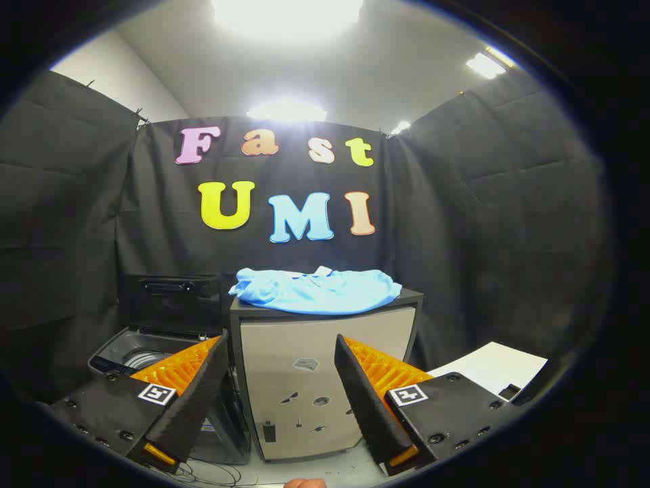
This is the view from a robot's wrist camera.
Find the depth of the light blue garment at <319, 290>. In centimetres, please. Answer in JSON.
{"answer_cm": 43.6}
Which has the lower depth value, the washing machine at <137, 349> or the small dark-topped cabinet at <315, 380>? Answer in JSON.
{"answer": "small dark-topped cabinet"}
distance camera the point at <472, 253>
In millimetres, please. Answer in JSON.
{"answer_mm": 955}
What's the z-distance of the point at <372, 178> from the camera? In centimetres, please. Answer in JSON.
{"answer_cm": 139.0}
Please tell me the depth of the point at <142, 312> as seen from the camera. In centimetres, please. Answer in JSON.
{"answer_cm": 52.9}
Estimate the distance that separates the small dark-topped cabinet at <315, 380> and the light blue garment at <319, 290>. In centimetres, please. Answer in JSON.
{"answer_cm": 21.6}
